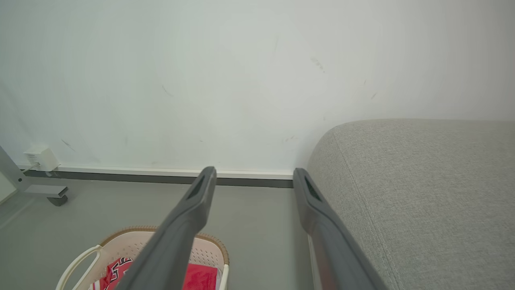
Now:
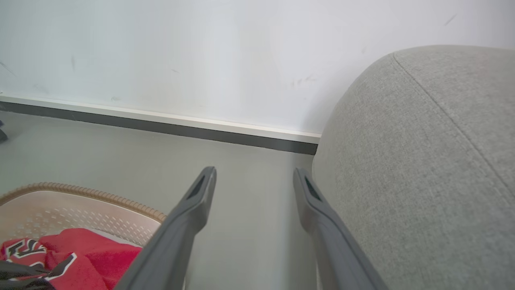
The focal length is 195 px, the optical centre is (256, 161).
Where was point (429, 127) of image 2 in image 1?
[338, 173]
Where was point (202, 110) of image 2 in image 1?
[218, 165]
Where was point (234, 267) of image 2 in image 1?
[255, 276]
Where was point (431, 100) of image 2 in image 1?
[340, 160]
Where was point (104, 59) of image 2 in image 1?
[149, 138]
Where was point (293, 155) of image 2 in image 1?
[289, 190]
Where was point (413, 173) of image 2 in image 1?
[332, 195]
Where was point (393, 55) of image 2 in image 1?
[330, 131]
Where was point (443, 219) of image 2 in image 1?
[339, 212]
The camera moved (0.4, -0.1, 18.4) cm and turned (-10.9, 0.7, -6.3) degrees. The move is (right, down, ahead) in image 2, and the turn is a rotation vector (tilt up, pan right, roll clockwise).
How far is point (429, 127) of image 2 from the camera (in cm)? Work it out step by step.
Same point in image 1: (338, 173)
Lens distortion: too large to triangulate
Depth by eye ~ 13.9 cm
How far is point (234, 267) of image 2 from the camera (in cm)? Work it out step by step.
Same point in image 1: (255, 276)
Lens distortion: small
Without the rotation = (255, 276) rotated by (10.9, -0.7, 6.3) degrees = (243, 230)
Disparity in y = 230 - 267 = -37 px
Pixels from centre = 230 - 161 = 69 px
Depth = (focal length * move down - pixels from centre * move ahead) / disparity = (195 * (-0.1) - 69 * 18.4) / (-37) = (-19.5 - 1269.6) / (-37) = -1289.1 / (-37) = 34.8 cm
